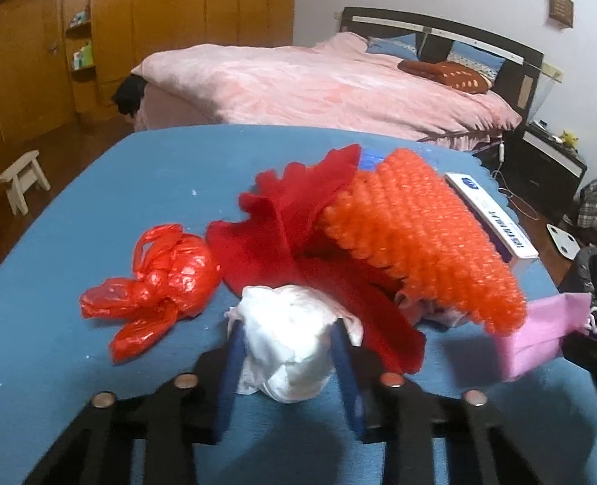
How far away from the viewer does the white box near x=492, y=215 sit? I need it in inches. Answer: 7.0
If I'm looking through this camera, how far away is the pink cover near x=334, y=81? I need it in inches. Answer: 24.2
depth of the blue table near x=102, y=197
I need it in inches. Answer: 10.1
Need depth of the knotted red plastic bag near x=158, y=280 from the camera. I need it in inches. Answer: 5.5
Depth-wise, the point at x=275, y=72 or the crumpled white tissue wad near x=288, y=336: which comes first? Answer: crumpled white tissue wad near x=288, y=336
